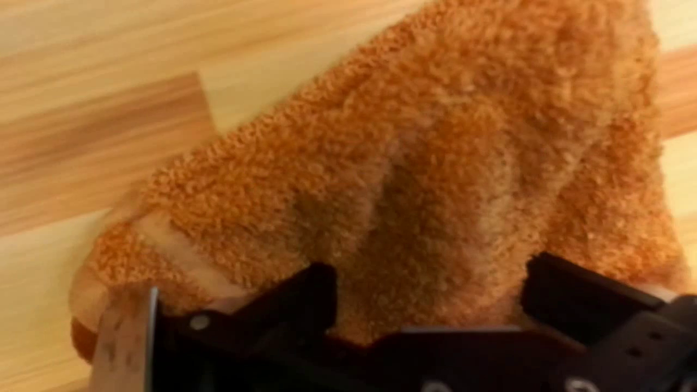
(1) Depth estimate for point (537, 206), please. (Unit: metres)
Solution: About 0.129m
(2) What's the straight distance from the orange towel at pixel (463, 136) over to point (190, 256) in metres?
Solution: About 0.089m
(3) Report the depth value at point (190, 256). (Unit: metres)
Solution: About 0.122m
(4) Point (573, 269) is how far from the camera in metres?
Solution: About 0.118m
